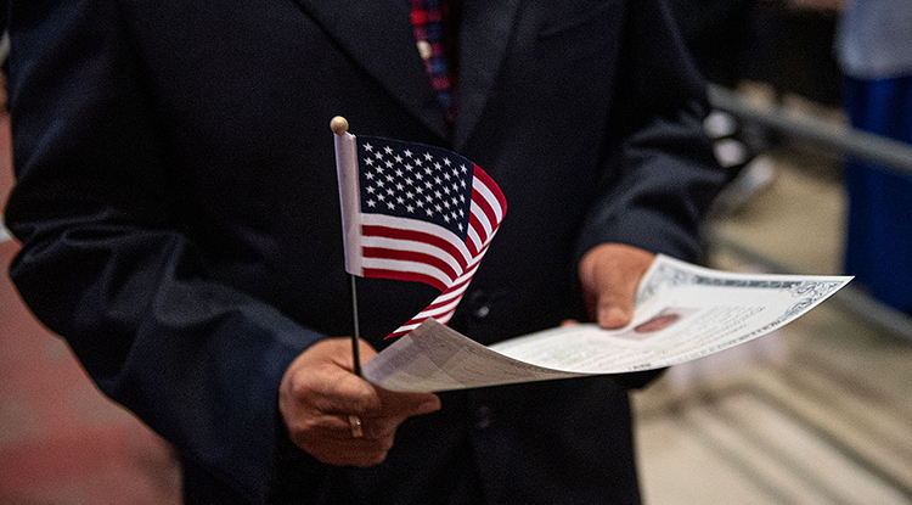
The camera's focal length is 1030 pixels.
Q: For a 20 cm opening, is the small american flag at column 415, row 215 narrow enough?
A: yes
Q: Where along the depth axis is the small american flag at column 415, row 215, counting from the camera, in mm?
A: Its depth is about 673 mm.
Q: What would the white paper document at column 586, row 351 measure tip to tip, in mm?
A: close to 349 mm
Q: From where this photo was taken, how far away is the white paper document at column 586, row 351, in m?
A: About 0.757 m from the camera.
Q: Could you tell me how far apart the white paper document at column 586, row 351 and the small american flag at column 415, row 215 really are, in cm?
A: About 17.8 cm apart.
